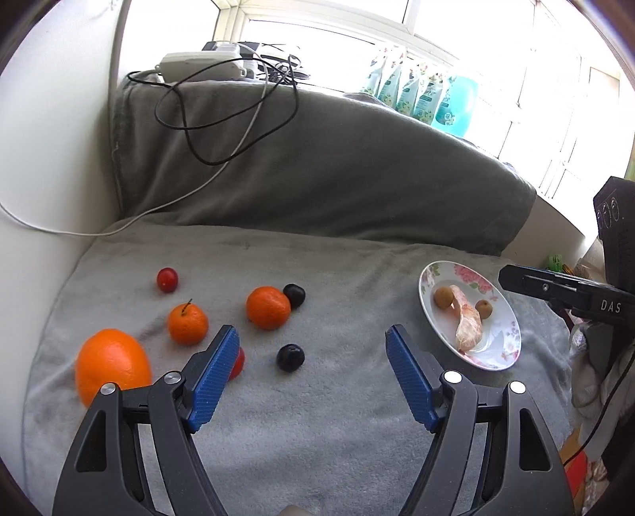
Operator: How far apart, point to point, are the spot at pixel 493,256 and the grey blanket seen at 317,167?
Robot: 44.6 cm
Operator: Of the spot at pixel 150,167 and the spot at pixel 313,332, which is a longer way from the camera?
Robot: the spot at pixel 150,167
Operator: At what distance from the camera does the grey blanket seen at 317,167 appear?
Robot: 31.6 cm
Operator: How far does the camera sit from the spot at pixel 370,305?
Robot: 27.3 cm
